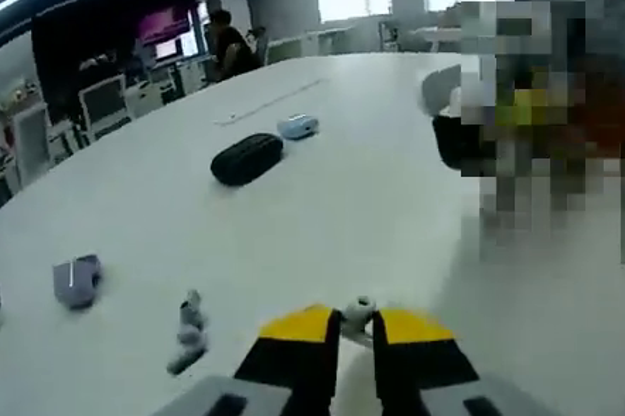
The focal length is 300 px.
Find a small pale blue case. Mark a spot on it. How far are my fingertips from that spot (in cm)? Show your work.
Where the fingertips would meet: at (348, 282), depth ≈ 12.4 cm
Small pale blue case: at (301, 126), depth ≈ 38.8 cm
Forward = object depth - fingertip depth = 38.8 - 12.4 = 26.4 cm
Right of the fingertips ≈ -6.7 cm
Down from the fingertips ≈ -10.5 cm
Distance = √(forward² + right² + down²) = √(26.4² + (-6.7)² + (-10.5)²) = 29.2 cm
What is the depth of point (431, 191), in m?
0.24
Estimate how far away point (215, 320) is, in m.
0.15
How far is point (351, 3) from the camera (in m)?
4.65
